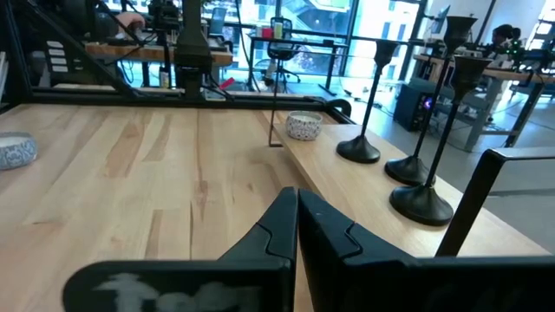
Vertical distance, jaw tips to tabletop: 6.6 in.
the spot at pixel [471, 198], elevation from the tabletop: 6.2 in.
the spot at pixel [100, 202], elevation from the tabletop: 0.0 in.
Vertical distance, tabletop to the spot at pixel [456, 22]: 9.6 in.
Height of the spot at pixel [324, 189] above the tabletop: 1.9 in.
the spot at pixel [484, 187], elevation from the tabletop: 6.5 in.
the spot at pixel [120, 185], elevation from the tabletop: 0.0 in.
